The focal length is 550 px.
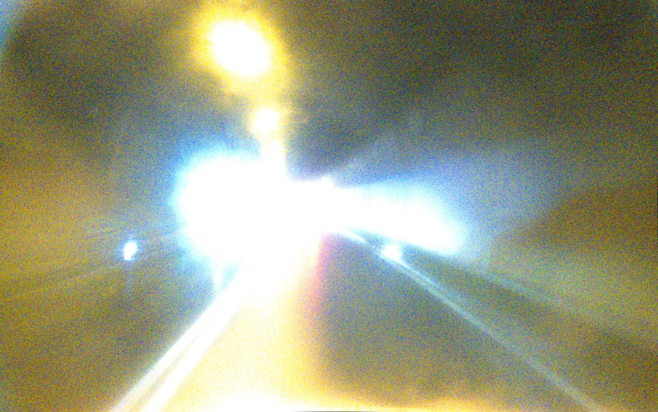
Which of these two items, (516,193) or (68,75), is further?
(68,75)

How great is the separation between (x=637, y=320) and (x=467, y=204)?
7.94 metres

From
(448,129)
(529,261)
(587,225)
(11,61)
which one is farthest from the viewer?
(448,129)

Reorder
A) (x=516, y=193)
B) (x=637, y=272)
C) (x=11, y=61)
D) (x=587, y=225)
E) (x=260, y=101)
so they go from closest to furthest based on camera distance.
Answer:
(x=637, y=272) < (x=587, y=225) < (x=516, y=193) < (x=11, y=61) < (x=260, y=101)

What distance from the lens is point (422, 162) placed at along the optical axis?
19064 mm

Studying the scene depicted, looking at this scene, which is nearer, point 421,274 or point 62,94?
point 421,274

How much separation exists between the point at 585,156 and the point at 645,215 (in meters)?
1.68

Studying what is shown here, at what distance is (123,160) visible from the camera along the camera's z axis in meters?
19.0

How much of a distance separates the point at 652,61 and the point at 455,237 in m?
8.41

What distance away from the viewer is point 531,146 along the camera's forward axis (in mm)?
10102

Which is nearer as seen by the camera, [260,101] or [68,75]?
[68,75]

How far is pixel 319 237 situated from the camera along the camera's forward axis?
1208 inches

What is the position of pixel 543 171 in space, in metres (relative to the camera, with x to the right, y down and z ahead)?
(3.51, -0.50, 9.28)

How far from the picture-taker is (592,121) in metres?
7.73

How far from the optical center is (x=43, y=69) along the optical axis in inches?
488

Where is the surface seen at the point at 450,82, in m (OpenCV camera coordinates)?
(2.79, -2.75, 13.27)

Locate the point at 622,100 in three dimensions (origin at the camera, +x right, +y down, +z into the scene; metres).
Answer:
(3.59, -1.21, 6.90)

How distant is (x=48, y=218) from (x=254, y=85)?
7056mm

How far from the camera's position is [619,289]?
6849mm

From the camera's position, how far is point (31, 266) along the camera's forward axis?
492 inches

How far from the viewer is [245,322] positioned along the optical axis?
7971mm

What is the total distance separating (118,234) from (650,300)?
16687mm

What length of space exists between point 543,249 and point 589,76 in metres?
2.87
